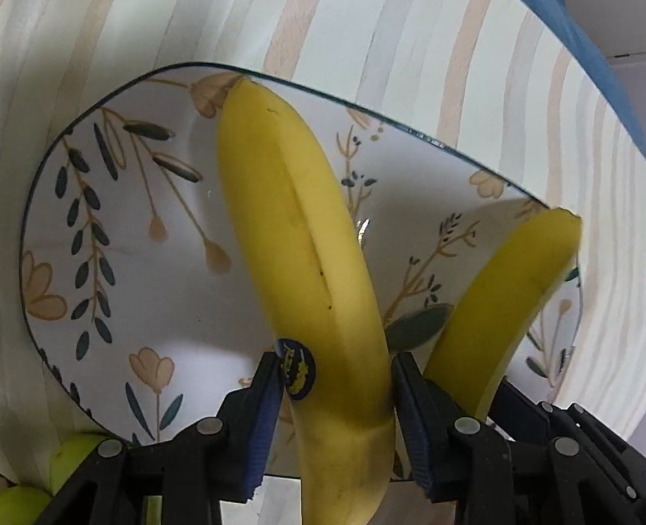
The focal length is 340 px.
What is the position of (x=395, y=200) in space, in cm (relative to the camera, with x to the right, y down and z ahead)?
(3.0, -2.6, 13.8)

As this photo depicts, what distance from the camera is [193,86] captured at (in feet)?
0.35

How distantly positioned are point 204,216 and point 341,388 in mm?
77

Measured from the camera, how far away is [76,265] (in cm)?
10.7

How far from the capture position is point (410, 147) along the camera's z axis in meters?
0.14

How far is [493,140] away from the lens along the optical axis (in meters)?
0.15

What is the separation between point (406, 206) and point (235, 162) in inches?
2.96

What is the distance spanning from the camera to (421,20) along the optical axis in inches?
4.86

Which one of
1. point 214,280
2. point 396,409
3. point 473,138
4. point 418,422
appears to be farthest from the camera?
point 473,138

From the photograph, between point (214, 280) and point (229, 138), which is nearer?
point (229, 138)

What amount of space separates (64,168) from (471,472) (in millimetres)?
159

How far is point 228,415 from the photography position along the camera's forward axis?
0.277 ft

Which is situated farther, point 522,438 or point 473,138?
point 473,138

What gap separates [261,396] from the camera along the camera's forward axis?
0.301ft

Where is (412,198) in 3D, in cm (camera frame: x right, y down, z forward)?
(3.8, -2.8, 14.0)

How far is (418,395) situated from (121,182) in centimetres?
12.5

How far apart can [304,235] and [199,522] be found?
0.08 metres

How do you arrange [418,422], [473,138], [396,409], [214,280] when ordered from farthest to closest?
[473,138] → [214,280] → [396,409] → [418,422]

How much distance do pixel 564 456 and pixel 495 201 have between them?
0.402ft

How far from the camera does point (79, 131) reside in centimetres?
9.7

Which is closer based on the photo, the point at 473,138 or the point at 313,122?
the point at 313,122

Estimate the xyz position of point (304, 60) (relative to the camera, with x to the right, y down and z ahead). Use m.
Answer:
(-0.008, -0.080, 0.118)

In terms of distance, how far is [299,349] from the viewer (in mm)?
99
